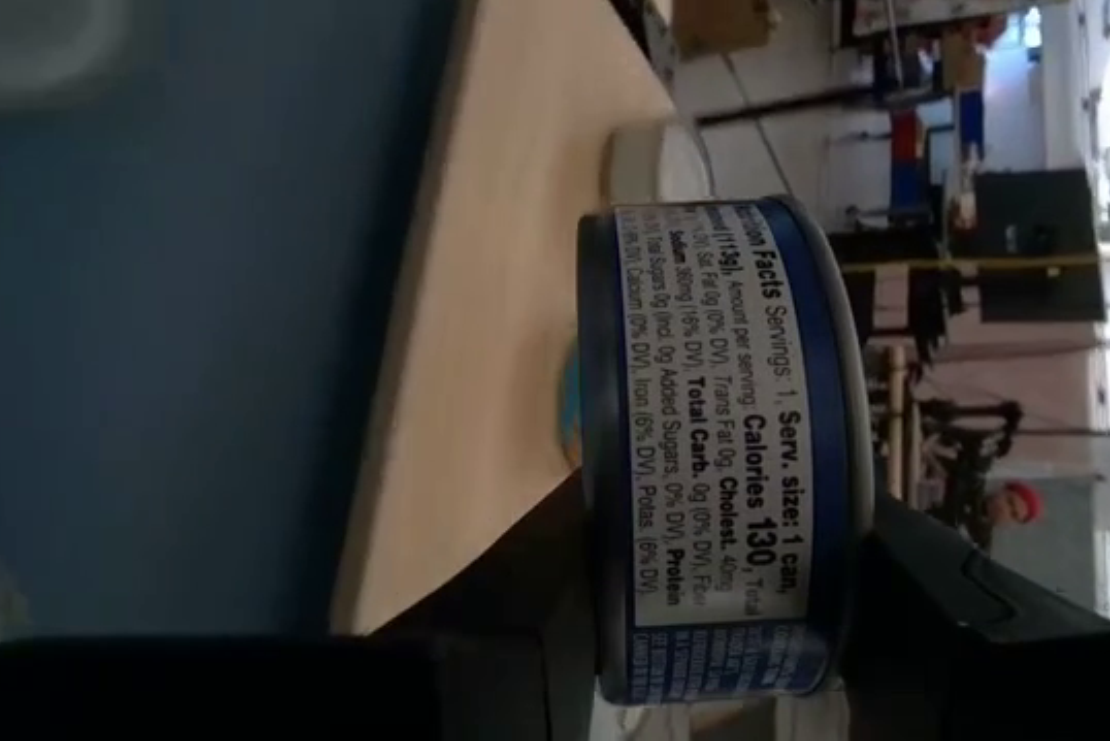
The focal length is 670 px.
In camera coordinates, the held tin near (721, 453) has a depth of 8.0 centimeters.
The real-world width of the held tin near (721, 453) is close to 3.6 centimeters.
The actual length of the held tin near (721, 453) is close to 6.9 centimeters.
